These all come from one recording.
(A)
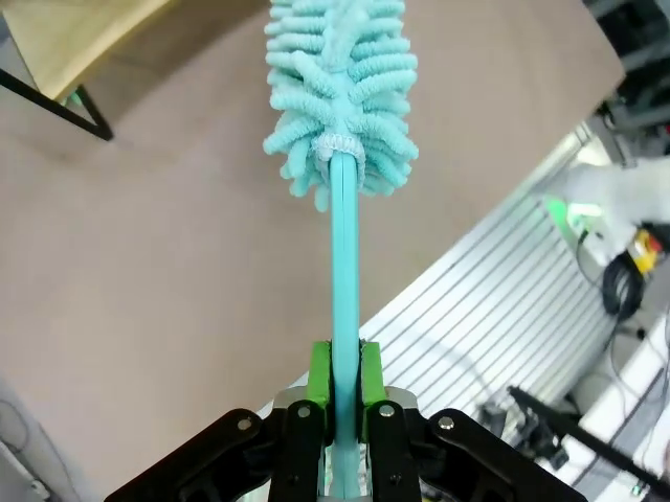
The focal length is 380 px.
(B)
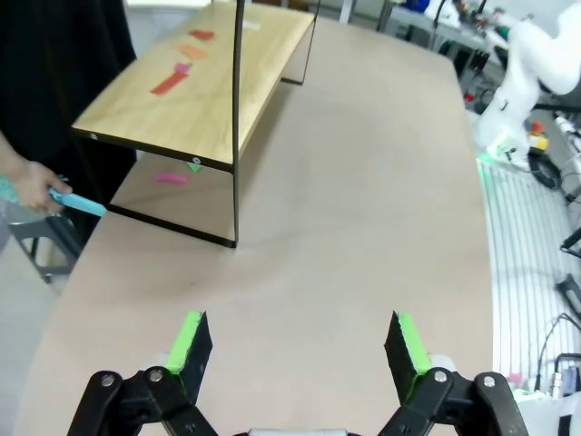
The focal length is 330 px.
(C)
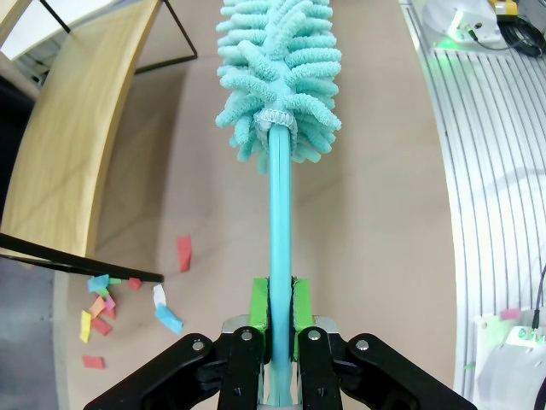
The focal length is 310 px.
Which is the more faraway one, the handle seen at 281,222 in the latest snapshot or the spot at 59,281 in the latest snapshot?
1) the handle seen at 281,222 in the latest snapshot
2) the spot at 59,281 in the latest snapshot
2) the spot at 59,281 in the latest snapshot
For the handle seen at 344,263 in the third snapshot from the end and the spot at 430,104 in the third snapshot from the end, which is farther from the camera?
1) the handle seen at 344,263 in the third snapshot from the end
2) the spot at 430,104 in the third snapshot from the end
2) the spot at 430,104 in the third snapshot from the end
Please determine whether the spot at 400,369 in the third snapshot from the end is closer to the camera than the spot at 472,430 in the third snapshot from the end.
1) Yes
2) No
2) No
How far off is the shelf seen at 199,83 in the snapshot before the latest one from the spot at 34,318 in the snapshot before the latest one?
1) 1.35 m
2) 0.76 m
1) 1.35 m
